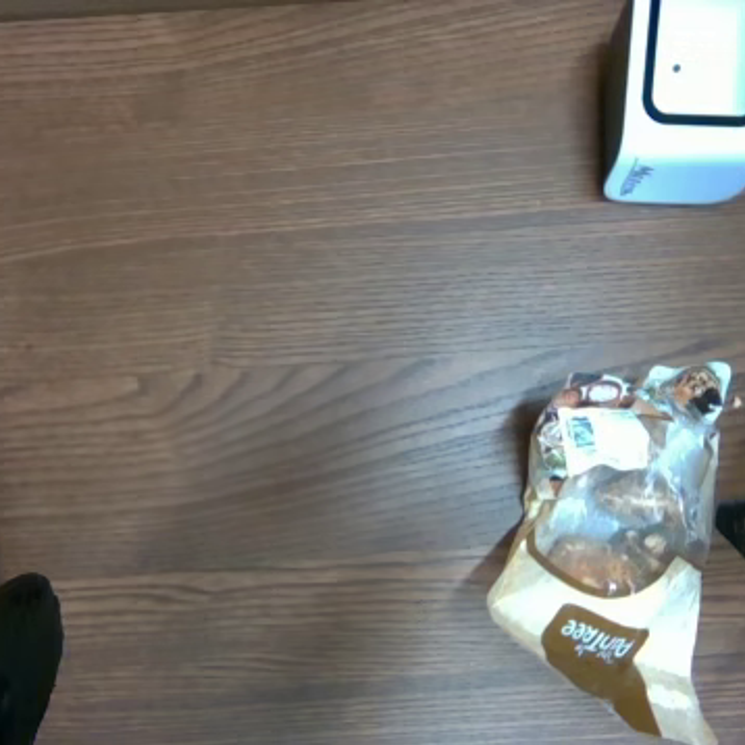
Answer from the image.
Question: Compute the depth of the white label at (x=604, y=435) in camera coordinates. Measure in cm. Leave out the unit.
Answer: 33.9

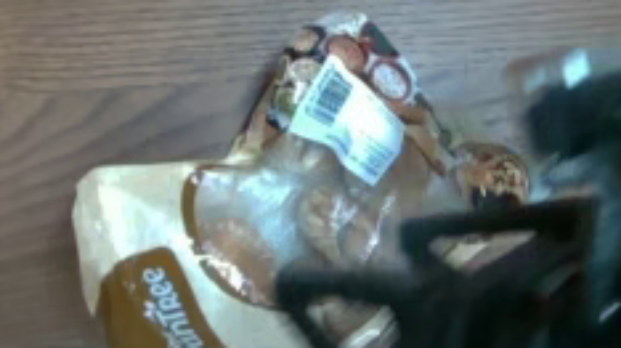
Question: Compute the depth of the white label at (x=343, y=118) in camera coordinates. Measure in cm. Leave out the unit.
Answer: 37.7

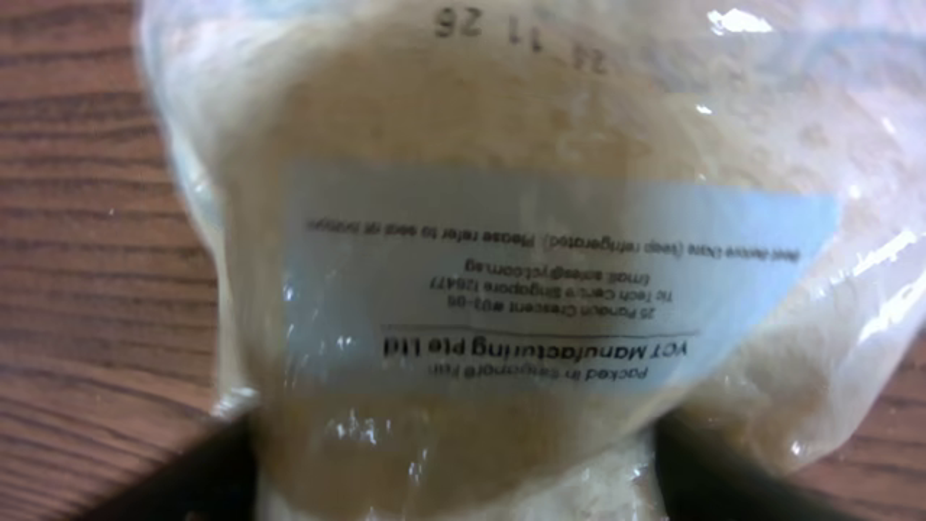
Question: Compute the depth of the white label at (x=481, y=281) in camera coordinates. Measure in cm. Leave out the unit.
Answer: 8.7

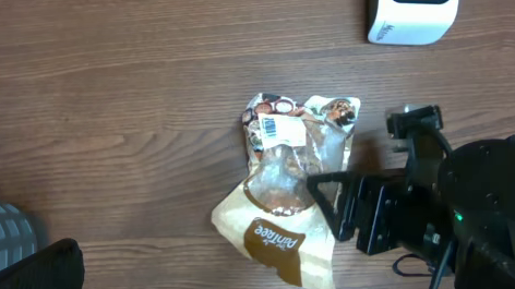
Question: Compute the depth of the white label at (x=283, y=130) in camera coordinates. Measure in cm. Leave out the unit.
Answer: 39.2

